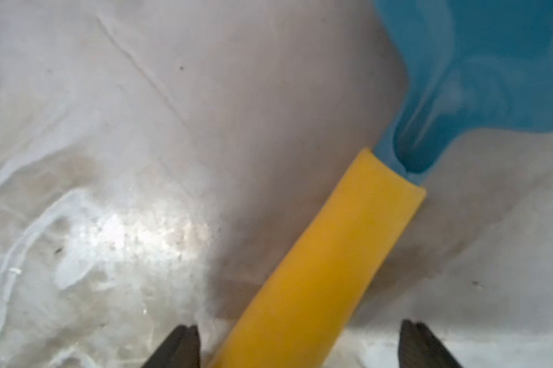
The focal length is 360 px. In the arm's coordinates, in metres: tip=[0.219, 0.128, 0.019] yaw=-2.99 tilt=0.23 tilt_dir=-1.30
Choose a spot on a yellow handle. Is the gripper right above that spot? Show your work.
Yellow handle: pixel (313, 281)
Spot straight below the gripper: (304, 342)
Offset right in the image ≈ 0.002 m
Offset up in the image ≈ 0.020 m
Image right, in the arm's axes = (cos(yaw), sin(yaw)) = (cos(-2.99), sin(-2.99)) = (-0.989, -0.151)
Image up, in the arm's axes = (-sin(yaw), cos(yaw)) = (0.151, -0.989)
Move = offset right · image right + offset up · image up = 0.002 · (-0.989, -0.151) + 0.020 · (0.151, -0.989) = (0.001, -0.020) m
New position = tip + move = (0.219, 0.128) + (0.001, -0.020) = (0.220, 0.108) m
Length of the move = √(0.001² + (-0.020)²) = 0.02002 m
Lined up (within 0.02 m)? 0.02002 ≥ 0.02, so no
